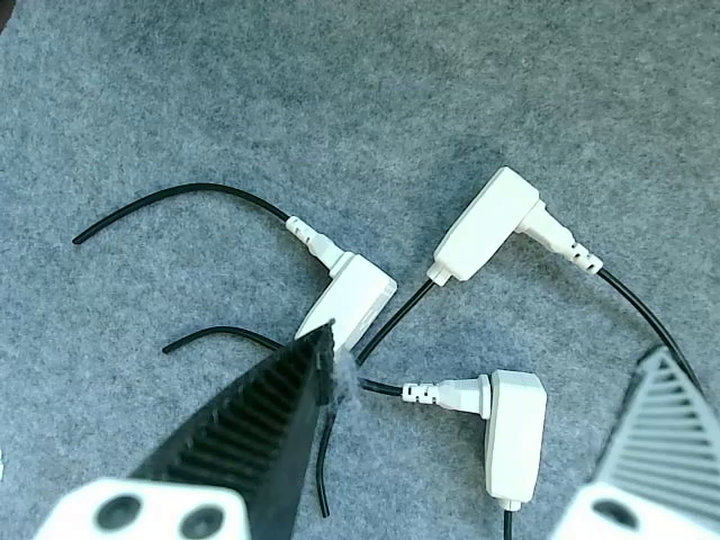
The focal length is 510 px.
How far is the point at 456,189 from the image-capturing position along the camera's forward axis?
0.241m

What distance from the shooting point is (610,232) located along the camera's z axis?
9.09 inches

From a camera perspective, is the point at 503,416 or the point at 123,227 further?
the point at 123,227

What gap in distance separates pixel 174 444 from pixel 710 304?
9.10 inches

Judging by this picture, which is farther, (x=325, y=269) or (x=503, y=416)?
(x=325, y=269)

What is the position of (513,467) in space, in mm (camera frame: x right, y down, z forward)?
(63, 80, 209)

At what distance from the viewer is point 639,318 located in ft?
0.749

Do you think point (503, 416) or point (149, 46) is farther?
point (149, 46)

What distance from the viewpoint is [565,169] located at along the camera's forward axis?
23.4 cm

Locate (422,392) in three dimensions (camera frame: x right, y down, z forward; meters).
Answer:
(0.028, 0.053, 0.225)

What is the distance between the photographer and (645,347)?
228 mm

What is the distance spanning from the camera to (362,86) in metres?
0.248

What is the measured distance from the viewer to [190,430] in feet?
0.298

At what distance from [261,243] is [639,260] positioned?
0.581ft

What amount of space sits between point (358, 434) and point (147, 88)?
0.207m

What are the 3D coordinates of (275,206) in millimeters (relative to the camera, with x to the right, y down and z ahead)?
(-41, -32, 247)

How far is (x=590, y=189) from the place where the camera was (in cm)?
23.2

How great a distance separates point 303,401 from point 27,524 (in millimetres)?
257

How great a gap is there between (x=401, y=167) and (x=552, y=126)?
7.2cm

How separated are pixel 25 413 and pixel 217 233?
0.477ft

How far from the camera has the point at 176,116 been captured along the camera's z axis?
26.3 cm
